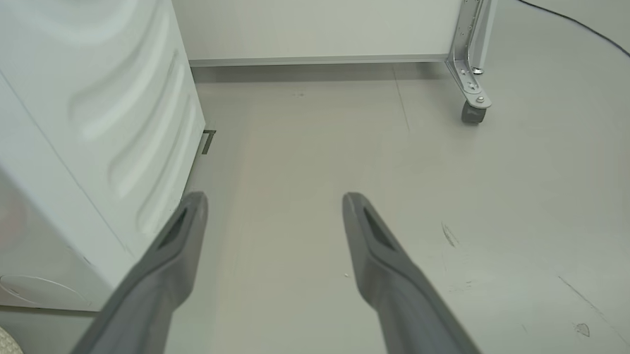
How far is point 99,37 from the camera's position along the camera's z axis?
0.382 metres

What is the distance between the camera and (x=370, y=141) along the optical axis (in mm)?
809

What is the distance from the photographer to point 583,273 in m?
0.599

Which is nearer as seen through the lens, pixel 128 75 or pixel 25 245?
pixel 25 245

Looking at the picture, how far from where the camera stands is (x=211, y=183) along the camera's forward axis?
700 mm

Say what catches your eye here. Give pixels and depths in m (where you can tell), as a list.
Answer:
- caster [470,111]: 0.822 m
- cable [607,39]

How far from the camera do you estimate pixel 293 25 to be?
83.8 cm

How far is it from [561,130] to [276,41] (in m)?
0.679

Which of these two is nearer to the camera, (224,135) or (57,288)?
(57,288)

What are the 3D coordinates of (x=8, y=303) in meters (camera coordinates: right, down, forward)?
(-0.465, 0.192, 0.442)

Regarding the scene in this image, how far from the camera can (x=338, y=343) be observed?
49.8 cm

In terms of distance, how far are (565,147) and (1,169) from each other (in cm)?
96.5

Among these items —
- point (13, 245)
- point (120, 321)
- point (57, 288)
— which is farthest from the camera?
point (57, 288)

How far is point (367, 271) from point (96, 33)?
434 millimetres

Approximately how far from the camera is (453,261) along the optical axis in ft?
1.995

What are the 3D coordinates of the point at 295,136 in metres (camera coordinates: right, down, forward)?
(-0.051, -0.095, 0.816)

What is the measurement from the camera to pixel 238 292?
54.1cm

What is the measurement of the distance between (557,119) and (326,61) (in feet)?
1.801
